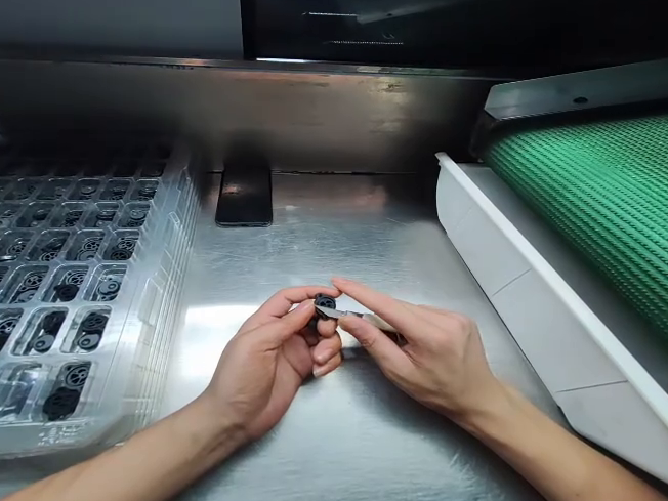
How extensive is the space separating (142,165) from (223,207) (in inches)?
5.09

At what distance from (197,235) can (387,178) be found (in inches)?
13.94

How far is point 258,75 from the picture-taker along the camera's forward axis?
0.36m

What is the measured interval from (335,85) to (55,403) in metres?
0.50

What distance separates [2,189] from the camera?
0.32 m

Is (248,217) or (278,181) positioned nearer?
(248,217)

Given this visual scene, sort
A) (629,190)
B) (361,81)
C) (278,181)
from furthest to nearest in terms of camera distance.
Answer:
(278,181) > (361,81) > (629,190)

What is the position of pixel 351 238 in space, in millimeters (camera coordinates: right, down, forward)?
(22, -24, 453)

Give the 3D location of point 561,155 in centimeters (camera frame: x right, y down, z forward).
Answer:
(22.8, -12.9, 34.2)

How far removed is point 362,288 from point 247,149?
1.387 feet

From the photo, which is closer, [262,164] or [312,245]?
[312,245]

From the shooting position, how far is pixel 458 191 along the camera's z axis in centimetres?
42.3

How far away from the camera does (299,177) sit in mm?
528

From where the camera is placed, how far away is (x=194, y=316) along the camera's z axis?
34.9 centimetres

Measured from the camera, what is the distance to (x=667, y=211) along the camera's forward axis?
27.9cm

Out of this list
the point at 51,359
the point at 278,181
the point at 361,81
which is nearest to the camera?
the point at 51,359

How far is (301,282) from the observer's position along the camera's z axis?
38.5 centimetres

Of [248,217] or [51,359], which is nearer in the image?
[51,359]

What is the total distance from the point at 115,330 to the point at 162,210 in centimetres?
17.3

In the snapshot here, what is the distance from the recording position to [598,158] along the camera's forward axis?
0.33 meters

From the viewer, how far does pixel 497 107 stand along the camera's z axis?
402 millimetres

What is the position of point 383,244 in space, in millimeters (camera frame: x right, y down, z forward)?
(66, -13, 457)

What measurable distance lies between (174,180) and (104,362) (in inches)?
10.44
